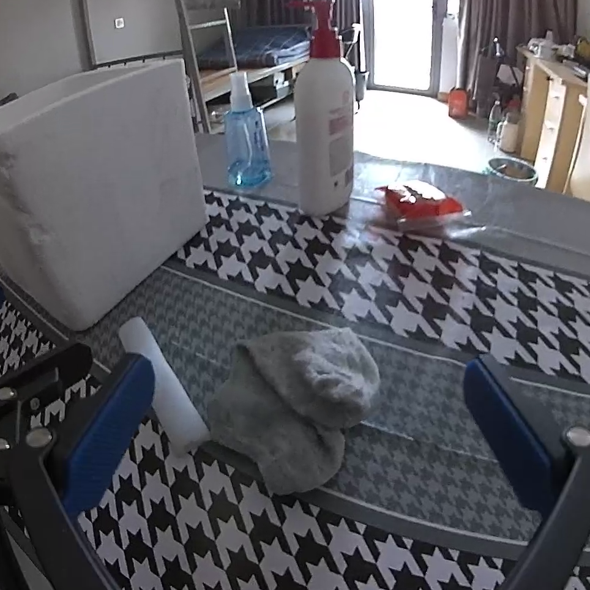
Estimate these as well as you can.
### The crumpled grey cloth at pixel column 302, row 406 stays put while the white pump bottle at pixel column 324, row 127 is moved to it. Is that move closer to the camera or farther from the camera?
closer

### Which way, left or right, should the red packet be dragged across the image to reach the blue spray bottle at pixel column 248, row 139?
left

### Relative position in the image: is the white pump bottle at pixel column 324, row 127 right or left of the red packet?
left

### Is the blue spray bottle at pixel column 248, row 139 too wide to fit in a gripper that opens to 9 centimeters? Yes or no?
no

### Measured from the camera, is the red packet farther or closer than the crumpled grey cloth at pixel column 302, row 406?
farther

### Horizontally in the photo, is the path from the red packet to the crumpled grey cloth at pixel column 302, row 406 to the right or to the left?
left

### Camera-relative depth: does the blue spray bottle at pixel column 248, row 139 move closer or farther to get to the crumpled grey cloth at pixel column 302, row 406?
closer

